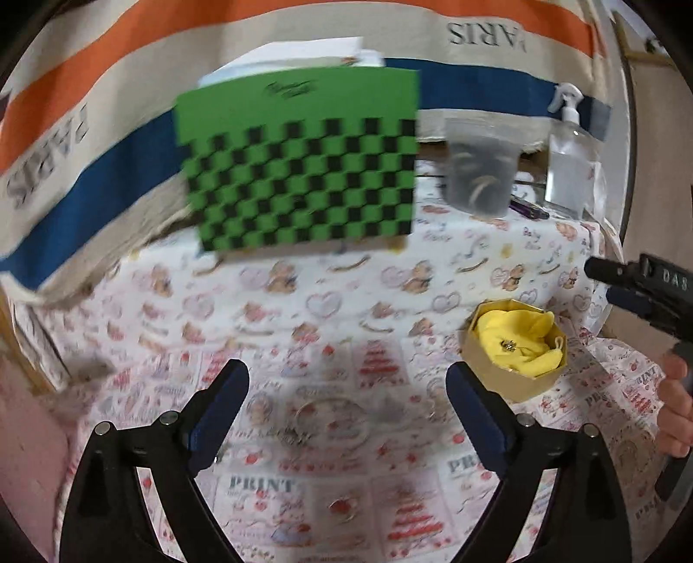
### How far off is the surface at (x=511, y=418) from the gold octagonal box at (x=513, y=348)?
236 mm

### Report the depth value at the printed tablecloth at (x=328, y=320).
277 mm

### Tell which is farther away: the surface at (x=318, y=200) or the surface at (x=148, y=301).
The surface at (x=148, y=301)

